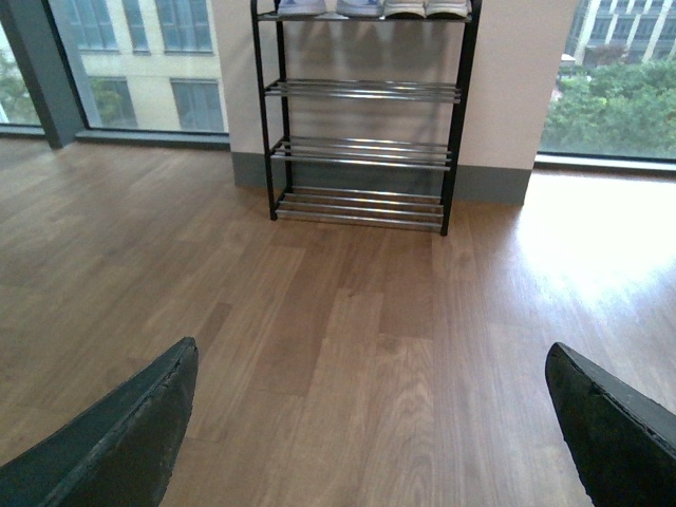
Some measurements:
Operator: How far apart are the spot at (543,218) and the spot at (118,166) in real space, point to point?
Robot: Roughly 153.0cm
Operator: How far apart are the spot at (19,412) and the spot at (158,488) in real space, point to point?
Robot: Roughly 80.6cm
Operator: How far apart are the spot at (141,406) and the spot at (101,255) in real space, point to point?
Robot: Roughly 115.6cm
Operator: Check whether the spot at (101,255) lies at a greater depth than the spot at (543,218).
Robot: No
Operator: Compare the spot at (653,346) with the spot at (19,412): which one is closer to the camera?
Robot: The spot at (19,412)
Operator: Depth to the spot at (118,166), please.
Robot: Roughly 161.7cm
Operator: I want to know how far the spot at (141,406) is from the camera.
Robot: Roughly 7.4cm
